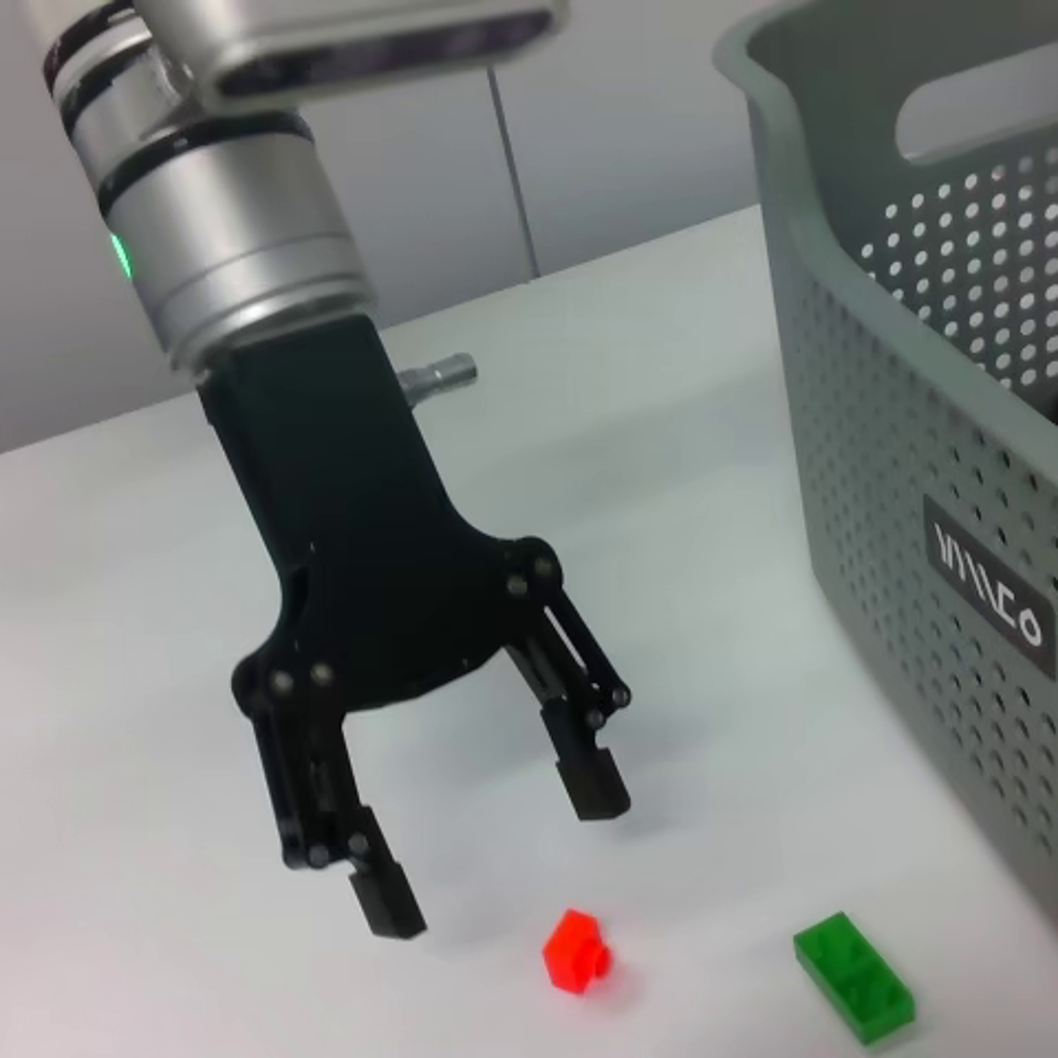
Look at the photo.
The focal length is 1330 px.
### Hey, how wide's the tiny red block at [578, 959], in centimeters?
1.8 cm

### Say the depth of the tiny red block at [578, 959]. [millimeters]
364 mm

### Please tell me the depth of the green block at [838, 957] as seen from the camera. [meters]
0.348 m

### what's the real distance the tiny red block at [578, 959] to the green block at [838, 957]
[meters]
0.069 m

